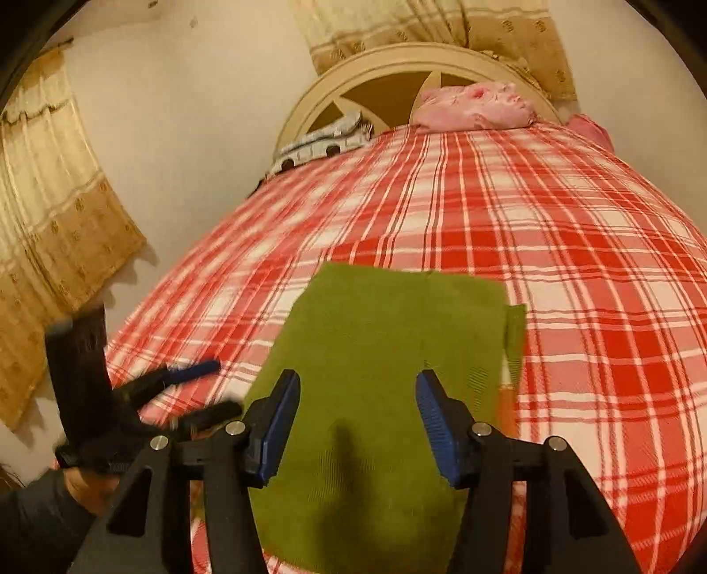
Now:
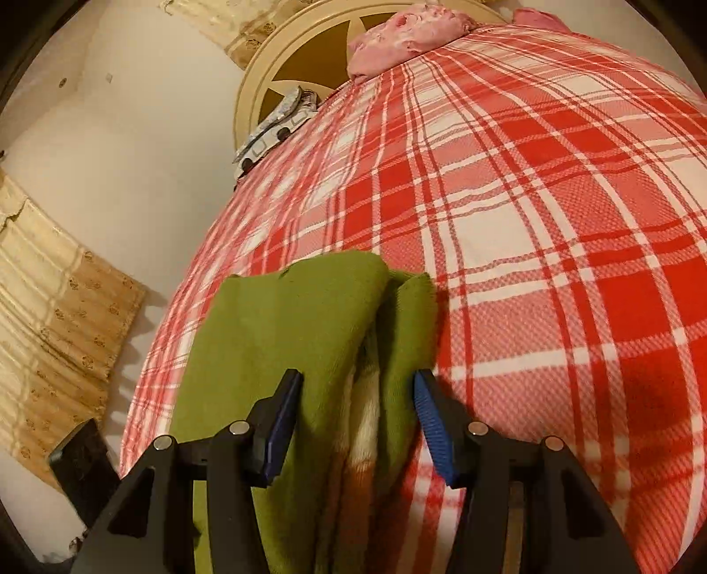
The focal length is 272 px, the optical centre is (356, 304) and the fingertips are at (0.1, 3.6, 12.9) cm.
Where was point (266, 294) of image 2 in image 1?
[396, 288]
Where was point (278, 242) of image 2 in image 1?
[368, 249]
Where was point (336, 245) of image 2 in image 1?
[437, 270]
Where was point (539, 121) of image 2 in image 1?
[583, 237]
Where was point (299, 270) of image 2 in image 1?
[440, 280]
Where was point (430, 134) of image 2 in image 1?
[510, 218]
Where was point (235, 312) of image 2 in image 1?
[351, 293]
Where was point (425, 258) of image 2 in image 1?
[509, 298]
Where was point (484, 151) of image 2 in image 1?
[547, 245]
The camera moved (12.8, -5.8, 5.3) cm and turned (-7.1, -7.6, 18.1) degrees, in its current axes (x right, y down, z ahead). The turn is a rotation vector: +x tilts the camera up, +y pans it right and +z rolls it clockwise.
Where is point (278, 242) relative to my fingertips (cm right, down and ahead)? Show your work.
In image 1: (368, 249)
Lens distortion: small
Corrected for the turn = (368, 249) rotated by (7.1, 7.6, -18.1) degrees = (381, 206)
Parallax in x = 381 - 278 = 103 px
Pixels from centre = 381 - 356 = 25 px
Depth = (focal length * move right - pixels from centre * move ahead) / parallax = (272 * 12.8 - 25 * 5.3) / 103 = (3481.6 - 132.5) / 103 = 3349.1 / 103 = 32.5 cm
Right of the camera ≈ -9.8 cm
Down from the camera ≈ -7.8 cm
Offset = (right, down, depth) - fingertips = (-9.8, -7.8, 32.5) - (0.1, 3.6, 12.9) = (-9.9, -11.4, 19.6) cm
Between the fingers? no
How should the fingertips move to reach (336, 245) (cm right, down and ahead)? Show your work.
In image 1: (437, 270)
Lens distortion: small
Corrected for the turn = (437, 270) rotated by (7.1, 7.6, -18.1) degrees = (459, 201)
Parallax in x = 459 - 336 = 123 px
Pixels from centre = 459 - 356 = 103 px
Depth = (focal length * move right - pixels from centre * move ahead) / parallax = (272 * 12.8 - 103 * 5.3) / 123 = (3481.6 - 545.9) / 123 = 2935.7 / 123 = 23.9 cm
Right of the camera = (x - centre x) * depth / focal length = (336 - 356) * 23.9 / 272 = -1.8 cm
Down from the camera = (y - centre y) * depth / focal length = (245 - 304) * 23.9 / 272 = -5.2 cm
Offset = (right, down, depth) - fingertips = (-1.8, -5.2, 23.9) - (0.1, 3.6, 12.9) = (-1.9, -8.8, 11.0) cm
Between the fingers? no
